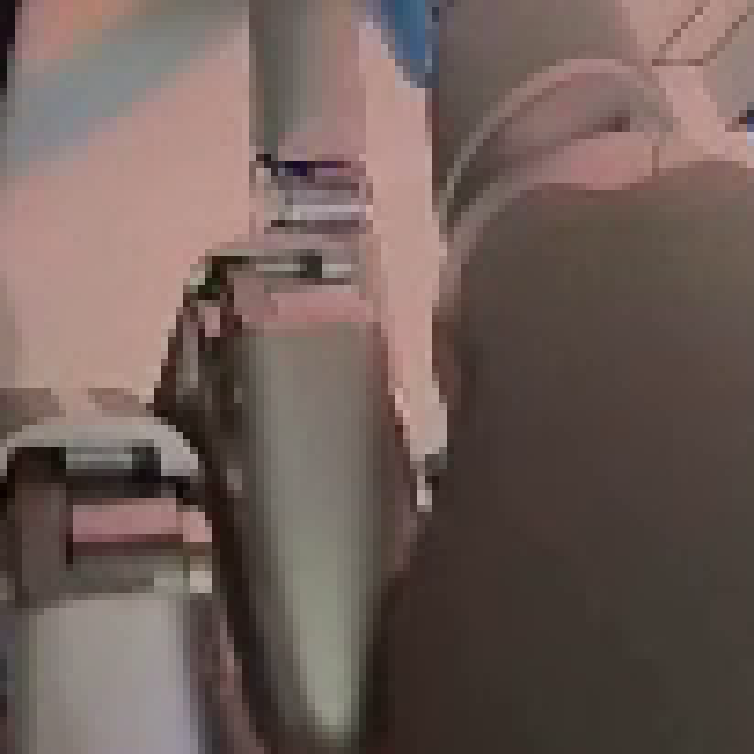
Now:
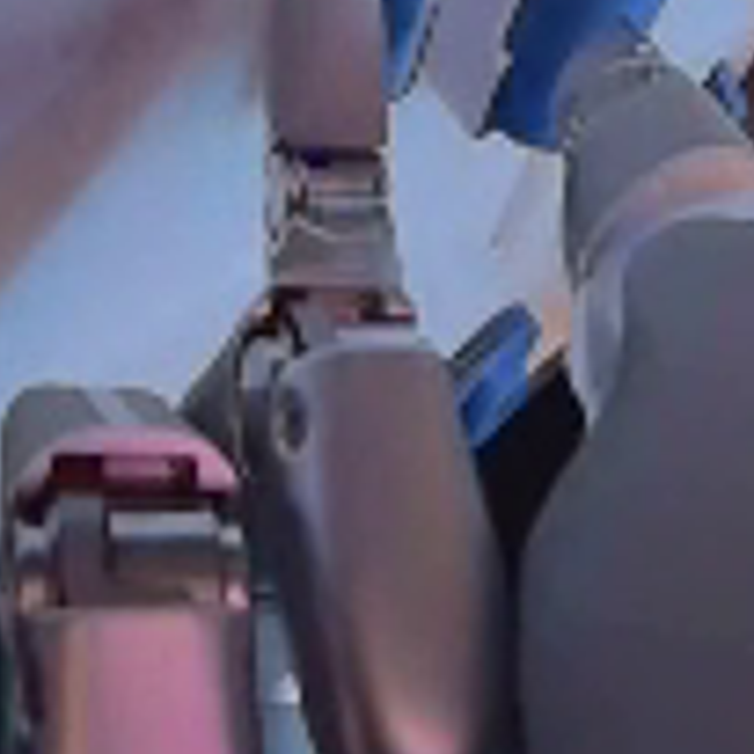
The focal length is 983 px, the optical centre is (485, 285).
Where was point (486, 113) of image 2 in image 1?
[745, 112]
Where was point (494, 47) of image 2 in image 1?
out of view
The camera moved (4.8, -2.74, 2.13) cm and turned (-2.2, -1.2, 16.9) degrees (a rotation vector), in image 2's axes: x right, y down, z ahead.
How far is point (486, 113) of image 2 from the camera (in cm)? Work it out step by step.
Same point in image 1: (745, 112)
Lens distortion: too large to triangulate
Estimated depth ≈ 18.3 cm
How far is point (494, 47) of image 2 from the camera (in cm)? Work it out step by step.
Same point in image 1: out of view, so can't triangulate
Estimated depth ≈ 17.4 cm
